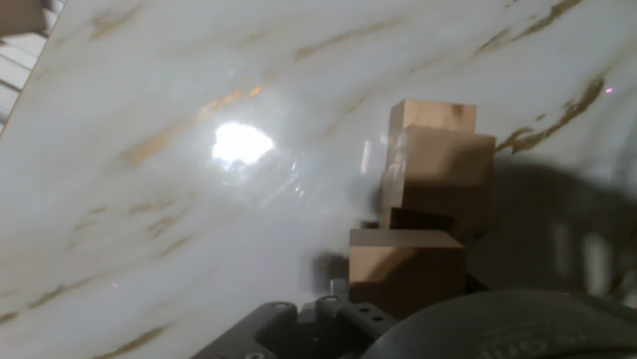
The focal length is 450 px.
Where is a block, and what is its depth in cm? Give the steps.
Position in the image: (408, 263)
Edges: (349, 274), (465, 274)
Apparent size = 465 - 349 = 116 px
Actual size ≈ 4.4 cm
Distance from the camera = focal length * actual size / apparent size = 450 * 4.4 / 116 = 17.1 cm
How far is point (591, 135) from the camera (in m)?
0.36
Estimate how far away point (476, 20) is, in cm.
34.8
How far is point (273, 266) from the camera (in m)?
0.35
